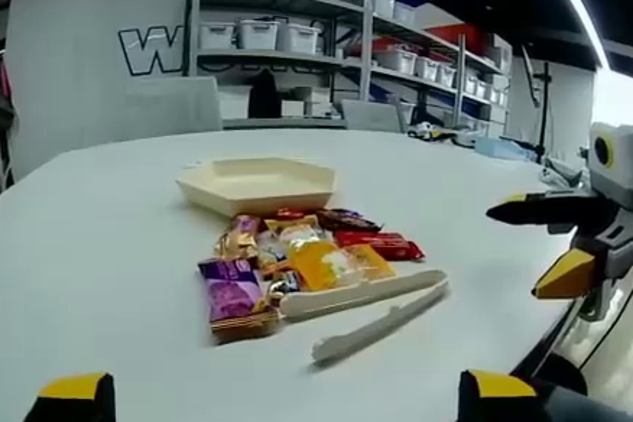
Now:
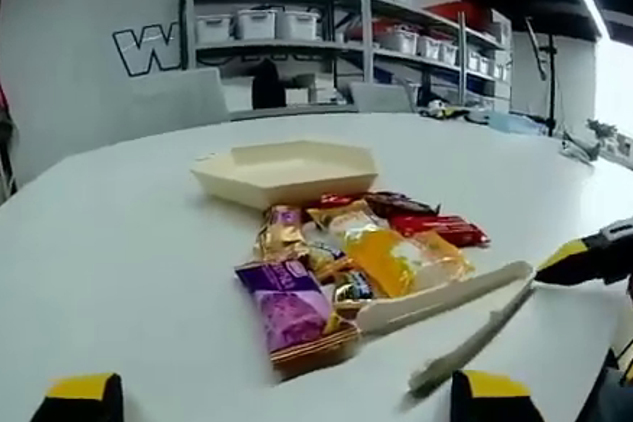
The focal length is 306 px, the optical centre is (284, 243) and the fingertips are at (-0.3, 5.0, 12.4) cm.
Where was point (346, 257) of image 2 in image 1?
[286, 261]
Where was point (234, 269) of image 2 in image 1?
[197, 264]
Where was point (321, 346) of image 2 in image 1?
[248, 321]
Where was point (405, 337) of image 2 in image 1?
[318, 322]
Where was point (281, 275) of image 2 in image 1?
[230, 269]
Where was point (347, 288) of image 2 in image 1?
[280, 284]
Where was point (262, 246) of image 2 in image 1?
[222, 247]
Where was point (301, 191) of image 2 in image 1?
[262, 204]
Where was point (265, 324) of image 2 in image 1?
[210, 302]
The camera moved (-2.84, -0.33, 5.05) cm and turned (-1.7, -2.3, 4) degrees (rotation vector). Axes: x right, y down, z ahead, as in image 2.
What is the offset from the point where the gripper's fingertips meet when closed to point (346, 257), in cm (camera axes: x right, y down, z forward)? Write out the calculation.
Match in image 1: (286, 261)
Lens distortion: small
With the camera's turn undone = (286, 261) rotated by (1.7, 2.3, -4) degrees = (299, 251)
Shift in x = 299 - 346 = -47 px
Pixels from centre = 299 - 284 = 15 px
Depth = (focal length * move right - pixels from centre * move ahead) / shift = (306 * (-2.84) - 15 * 5.05) / (-47) = (-869.04 - 75.75) / (-47) = -944.79 / (-47) = 20.1 cm
Right of the camera = (x - centre x) * depth / focal length = (346 - 284) * 20.1 / 306 = 4.1 cm
Down from the camera = (y - centre y) * depth / focal length = (257 - 243) * 20.1 / 306 = 0.9 cm
Offset = (right, down, depth) - fingertips = (4.1, 0.9, 20.1) - (-0.3, 5.0, 12.4) = (4.4, -4.1, 7.7) cm
If I closed now, would that point be between the fingertips? no
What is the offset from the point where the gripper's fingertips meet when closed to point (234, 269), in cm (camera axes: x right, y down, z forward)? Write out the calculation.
Match in image 1: (197, 264)
Lens distortion: too large to triangulate
Depth by eye: about 19.1 cm
Right of the camera = (x - centre x) * depth / focal length = (234 - 284) * 19.1 / 306 = -3.1 cm
Down from the camera = (y - centre y) * depth / focal length = (269 - 243) * 19.1 / 306 = 1.6 cm
Offset = (right, down, depth) - fingertips = (-3.1, 1.6, 19.1) - (-0.3, 5.0, 12.4) = (-2.8, -3.4, 6.7) cm
If I closed now, would that point be between the fingertips? no
